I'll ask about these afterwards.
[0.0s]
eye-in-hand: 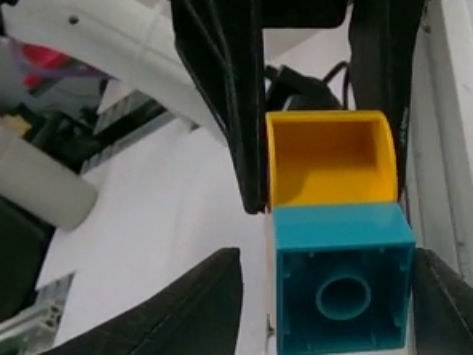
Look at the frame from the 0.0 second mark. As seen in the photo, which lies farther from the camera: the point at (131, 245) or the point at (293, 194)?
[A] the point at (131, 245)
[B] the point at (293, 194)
A

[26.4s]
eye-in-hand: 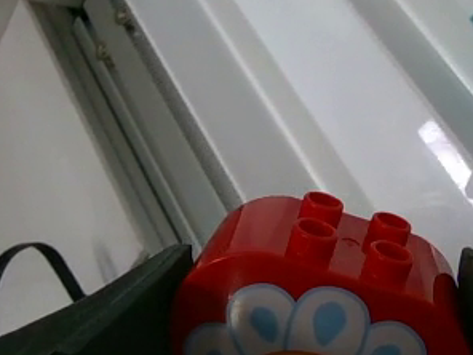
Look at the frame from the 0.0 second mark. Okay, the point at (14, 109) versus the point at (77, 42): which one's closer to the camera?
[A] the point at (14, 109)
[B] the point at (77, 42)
B

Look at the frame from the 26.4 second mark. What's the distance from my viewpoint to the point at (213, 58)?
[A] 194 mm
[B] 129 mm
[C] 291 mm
C

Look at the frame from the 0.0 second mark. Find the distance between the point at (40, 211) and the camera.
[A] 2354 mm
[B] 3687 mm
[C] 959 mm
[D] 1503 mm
C

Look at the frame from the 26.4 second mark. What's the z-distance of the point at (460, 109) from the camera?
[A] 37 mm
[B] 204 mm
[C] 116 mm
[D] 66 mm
B

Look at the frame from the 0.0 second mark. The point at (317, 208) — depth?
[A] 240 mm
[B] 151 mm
B

